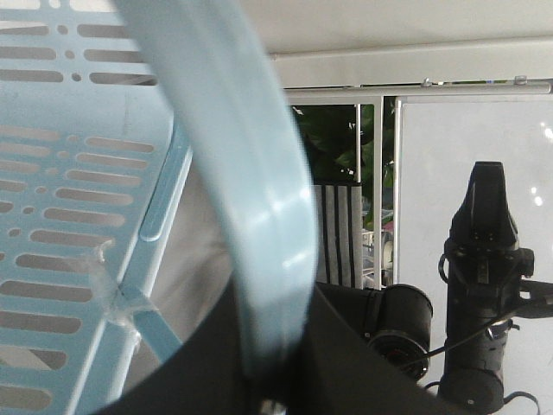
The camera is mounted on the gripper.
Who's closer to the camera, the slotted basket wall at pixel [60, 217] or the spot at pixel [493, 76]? slotted basket wall at pixel [60, 217]
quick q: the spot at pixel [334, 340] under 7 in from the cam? yep
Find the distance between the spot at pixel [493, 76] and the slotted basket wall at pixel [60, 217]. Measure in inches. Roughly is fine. 50
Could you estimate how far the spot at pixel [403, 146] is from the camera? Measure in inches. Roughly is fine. 44
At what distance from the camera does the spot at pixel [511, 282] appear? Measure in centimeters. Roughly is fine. 38
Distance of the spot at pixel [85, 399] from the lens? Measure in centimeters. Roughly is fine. 18
